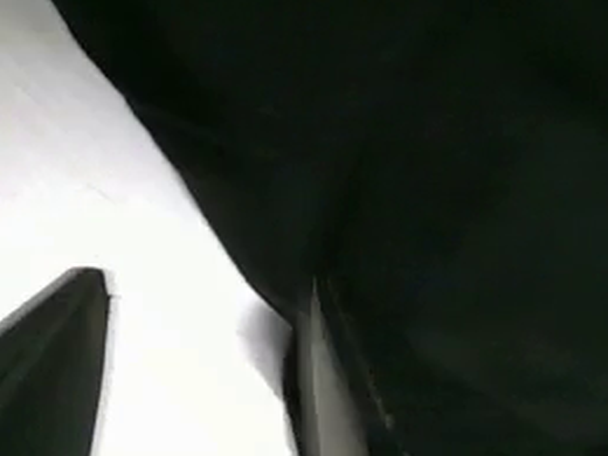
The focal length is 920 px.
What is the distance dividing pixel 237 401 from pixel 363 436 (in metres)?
0.21

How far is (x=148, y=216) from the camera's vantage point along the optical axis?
22.8cm

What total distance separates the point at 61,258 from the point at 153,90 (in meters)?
0.06

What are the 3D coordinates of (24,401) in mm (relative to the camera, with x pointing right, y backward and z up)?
(-28, -92, -18)

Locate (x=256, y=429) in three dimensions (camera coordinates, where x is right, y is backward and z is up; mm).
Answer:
(-16, -300, -65)

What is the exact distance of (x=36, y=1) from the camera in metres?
0.18

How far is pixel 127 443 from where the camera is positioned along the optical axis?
0.970 feet

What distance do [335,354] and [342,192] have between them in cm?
12.1

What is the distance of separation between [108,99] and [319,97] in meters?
0.05

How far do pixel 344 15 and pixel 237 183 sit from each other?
0.162ft

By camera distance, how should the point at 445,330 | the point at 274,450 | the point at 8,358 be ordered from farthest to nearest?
the point at 274,450, the point at 445,330, the point at 8,358

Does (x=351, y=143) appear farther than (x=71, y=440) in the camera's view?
Yes

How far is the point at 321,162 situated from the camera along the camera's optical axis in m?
0.22

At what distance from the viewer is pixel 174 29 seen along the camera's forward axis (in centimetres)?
18.9

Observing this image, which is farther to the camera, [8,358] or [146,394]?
[146,394]

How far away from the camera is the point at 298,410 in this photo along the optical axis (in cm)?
29.5

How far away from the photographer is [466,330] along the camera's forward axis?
0.26 m

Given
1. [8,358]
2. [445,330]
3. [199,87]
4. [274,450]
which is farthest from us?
[274,450]

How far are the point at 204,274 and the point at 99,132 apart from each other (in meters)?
0.06

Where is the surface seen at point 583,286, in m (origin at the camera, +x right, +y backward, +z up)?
(0.075, -0.255, -0.016)

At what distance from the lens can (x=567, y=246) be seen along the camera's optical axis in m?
0.24

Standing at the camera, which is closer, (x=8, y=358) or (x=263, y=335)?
(x=8, y=358)

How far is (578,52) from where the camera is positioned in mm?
209
